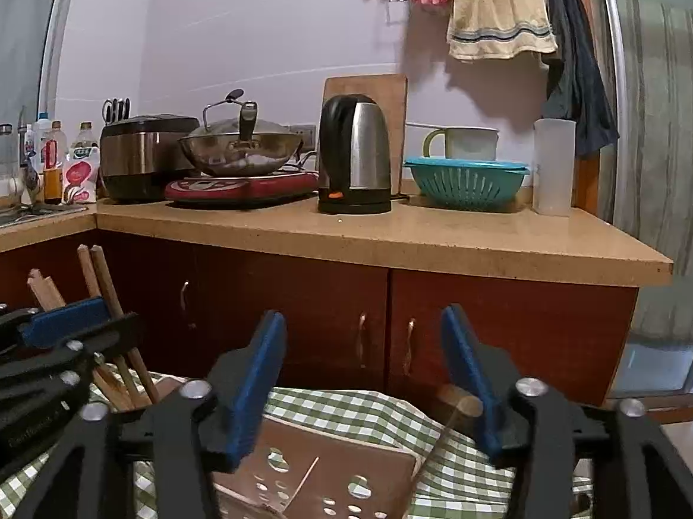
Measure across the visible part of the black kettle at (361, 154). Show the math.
True span ≈ 14.1 cm
Edges: (318, 154), (389, 154)
Span in the image = 389 − 318 = 71 px
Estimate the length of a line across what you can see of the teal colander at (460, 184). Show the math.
True span ≈ 23.3 cm
Edges: (415, 181), (519, 188)
Span in the image = √((519 − 415)² + (188 − 181)²) = 104 px
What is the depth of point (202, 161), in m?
0.819
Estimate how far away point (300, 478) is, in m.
0.202
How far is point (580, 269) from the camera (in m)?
0.411
